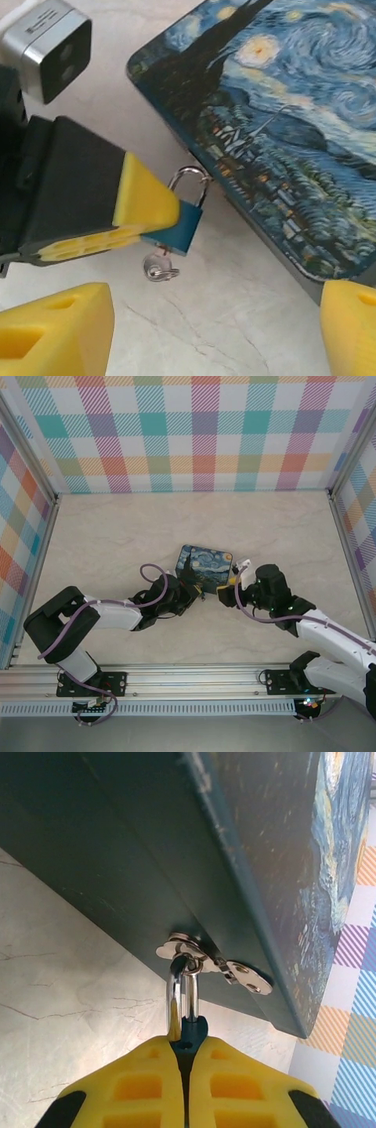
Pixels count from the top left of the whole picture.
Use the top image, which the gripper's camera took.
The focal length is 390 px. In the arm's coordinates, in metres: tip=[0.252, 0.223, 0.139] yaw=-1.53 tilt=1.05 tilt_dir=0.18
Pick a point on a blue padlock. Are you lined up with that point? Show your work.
Blue padlock: pixel (186, 224)
Going straight down, the gripper lands at: (280, 356)
Error right in the picture ≈ -0.035 m
Error up in the picture ≈ 0.056 m
Picture right, in the arm's axes = (cos(yaw), sin(yaw)) = (cos(-1.53), sin(-1.53)) = (0.041, -0.999)
Picture up, in the arm's axes = (-sin(yaw), cos(yaw)) = (0.999, 0.041)
Move = error right × picture right + error up × picture up = -0.035 × (0.041, -0.999) + 0.056 × (0.999, 0.041) = (0.055, 0.037) m
New position = tip + move = (0.252, 0.223) + (0.055, 0.037) = (0.307, 0.260) m
Length of the move = √(0.055² + 0.037²) = 0.066 m
Lined up (within 0.02 m)? 0.066 ≥ 0.02, so no
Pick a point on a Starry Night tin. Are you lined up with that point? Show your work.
Starry Night tin: pixel (362, 114)
Going straight down, the gripper lands at: (280, 356)
Error right in the picture ≈ 0.055 m
Error up in the picture ≈ 0.085 m
Picture right, in the arm's axes = (cos(yaw), sin(yaw)) = (cos(-1.53), sin(-1.53)) = (0.041, -0.999)
Picture up, in the arm's axes = (-sin(yaw), cos(yaw)) = (0.999, 0.041)
Move = error right × picture right + error up × picture up = 0.055 × (0.041, -0.999) + 0.085 × (0.999, 0.041) = (0.087, -0.051) m
New position = tip + move = (0.252, 0.223) + (0.087, -0.051) = (0.339, 0.172) m
Length of the move = √(0.087² + (-0.051)²) = 0.101 m
Lined up (within 0.02 m)? 0.101 ≥ 0.02, so no
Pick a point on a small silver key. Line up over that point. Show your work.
Small silver key: pixel (158, 266)
Going straight down, the gripper lands at: (280, 356)
Error right in the picture ≈ -0.069 m
Error up in the picture ≈ 0.053 m
Picture right, in the arm's axes = (cos(yaw), sin(yaw)) = (cos(-1.53), sin(-1.53)) = (0.041, -0.999)
Picture up, in the arm's axes = (-sin(yaw), cos(yaw)) = (0.999, 0.041)
Move = error right × picture right + error up × picture up = -0.069 × (0.041, -0.999) + 0.053 × (0.999, 0.041) = (0.050, 0.071) m
New position = tip + move = (0.252, 0.223) + (0.050, 0.071) = (0.302, 0.294) m
Length of the move = √(0.050² + 0.071²) = 0.087 m
Already lined up (within 0.02 m)? 0.087 ≥ 0.02, so no
